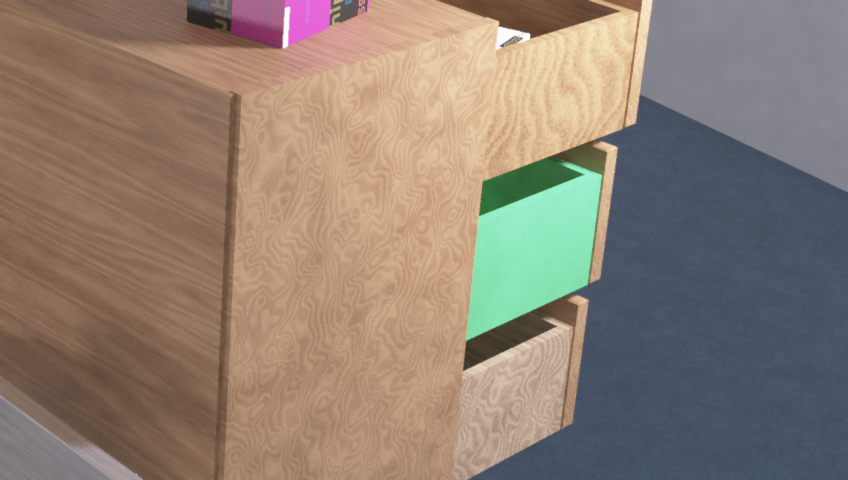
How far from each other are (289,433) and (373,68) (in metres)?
0.226

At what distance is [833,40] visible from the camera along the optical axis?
14.066 ft

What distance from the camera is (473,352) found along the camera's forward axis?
145.4 centimetres

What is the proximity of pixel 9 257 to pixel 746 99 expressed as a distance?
3.494 m

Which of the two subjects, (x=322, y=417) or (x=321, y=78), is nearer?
(x=321, y=78)

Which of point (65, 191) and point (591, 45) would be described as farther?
point (591, 45)

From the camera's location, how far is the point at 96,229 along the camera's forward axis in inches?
44.66

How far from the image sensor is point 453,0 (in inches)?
55.64

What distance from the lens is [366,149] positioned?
3.665 feet

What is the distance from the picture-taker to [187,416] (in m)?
1.123

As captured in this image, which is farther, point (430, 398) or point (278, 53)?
point (430, 398)

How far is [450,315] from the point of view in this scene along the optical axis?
4.067 ft

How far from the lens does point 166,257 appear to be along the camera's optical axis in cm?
109.7

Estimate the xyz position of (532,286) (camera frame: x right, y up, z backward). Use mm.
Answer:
(75, -32, -1332)

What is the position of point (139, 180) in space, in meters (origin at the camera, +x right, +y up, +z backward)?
(-0.161, 0.034, -1.095)

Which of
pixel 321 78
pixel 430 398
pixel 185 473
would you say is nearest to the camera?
pixel 321 78

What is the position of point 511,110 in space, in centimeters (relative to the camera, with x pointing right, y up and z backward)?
(5.6, 8.3, -124.1)

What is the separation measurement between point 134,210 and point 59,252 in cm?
8.5

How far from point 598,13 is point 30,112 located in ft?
1.325

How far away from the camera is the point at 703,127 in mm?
4637

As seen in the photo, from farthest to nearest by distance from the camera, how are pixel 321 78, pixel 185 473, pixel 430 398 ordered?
pixel 430 398
pixel 185 473
pixel 321 78

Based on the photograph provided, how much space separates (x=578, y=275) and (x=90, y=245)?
15.10 inches

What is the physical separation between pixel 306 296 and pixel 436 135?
0.129 metres
